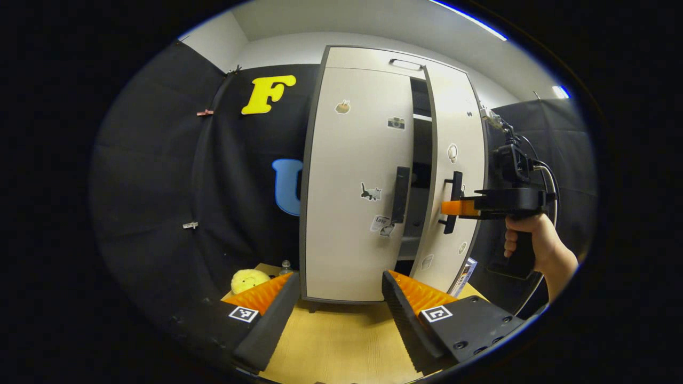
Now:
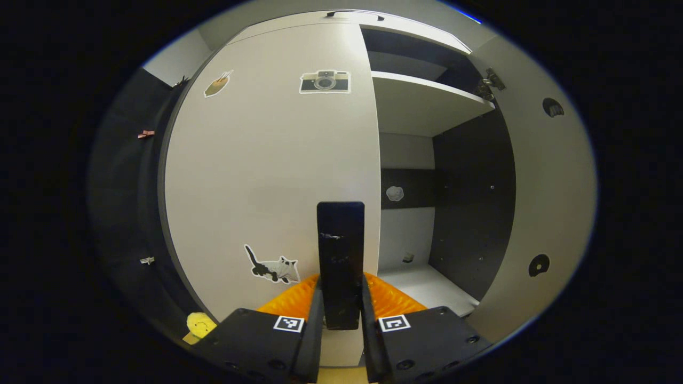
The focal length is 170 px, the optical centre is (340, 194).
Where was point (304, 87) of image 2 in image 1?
[388, 124]
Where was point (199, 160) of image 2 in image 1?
[340, 146]
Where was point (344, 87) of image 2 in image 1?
[403, 127]
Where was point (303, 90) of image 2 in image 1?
[388, 126]
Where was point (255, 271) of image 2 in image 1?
[362, 194]
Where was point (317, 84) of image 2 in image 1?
[393, 124]
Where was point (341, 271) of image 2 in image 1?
[401, 188]
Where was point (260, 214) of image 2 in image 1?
[371, 170]
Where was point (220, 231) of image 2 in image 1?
[349, 176]
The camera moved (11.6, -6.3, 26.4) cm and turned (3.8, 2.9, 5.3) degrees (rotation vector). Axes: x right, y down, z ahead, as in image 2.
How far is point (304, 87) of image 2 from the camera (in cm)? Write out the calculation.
Same point in image 1: (388, 124)
Lens distortion: too large to triangulate
Depth ≈ 13.1 cm
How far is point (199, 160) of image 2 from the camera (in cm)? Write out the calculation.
Same point in image 1: (340, 146)
Lens distortion: too large to triangulate
Depth ≈ 12.9 cm
